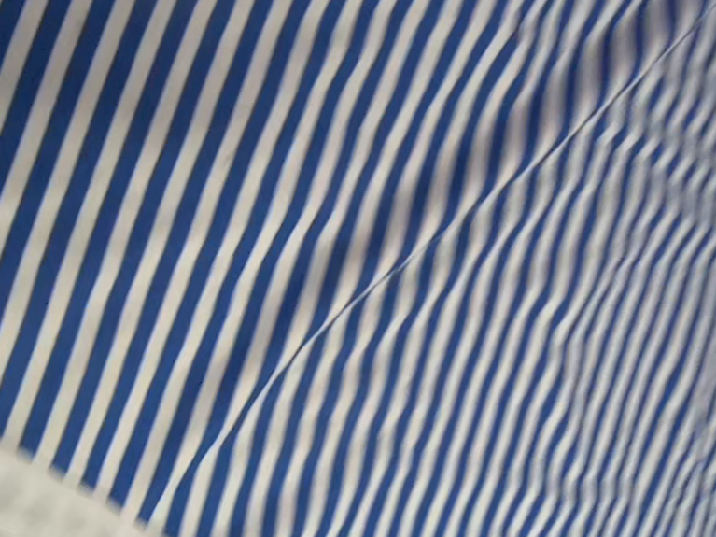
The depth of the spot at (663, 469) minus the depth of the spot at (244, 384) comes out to 9cm.
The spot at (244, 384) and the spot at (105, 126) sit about 8cm from each other.
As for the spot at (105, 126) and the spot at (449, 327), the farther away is the spot at (449, 327).
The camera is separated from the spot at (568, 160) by 22cm.
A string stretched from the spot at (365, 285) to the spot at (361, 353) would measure 2cm.
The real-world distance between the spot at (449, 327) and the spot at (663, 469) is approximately 12cm.
